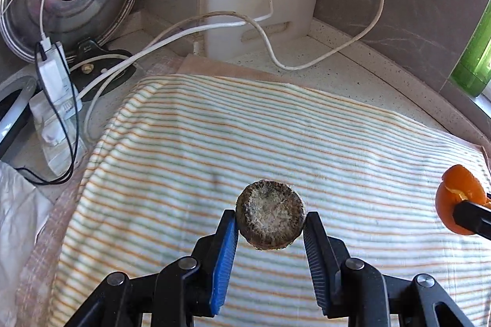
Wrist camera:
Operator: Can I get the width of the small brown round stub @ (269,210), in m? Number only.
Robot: 0.033
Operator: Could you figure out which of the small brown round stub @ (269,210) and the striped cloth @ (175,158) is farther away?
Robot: striped cloth
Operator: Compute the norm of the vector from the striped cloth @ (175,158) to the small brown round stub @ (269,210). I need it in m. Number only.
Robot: 0.162
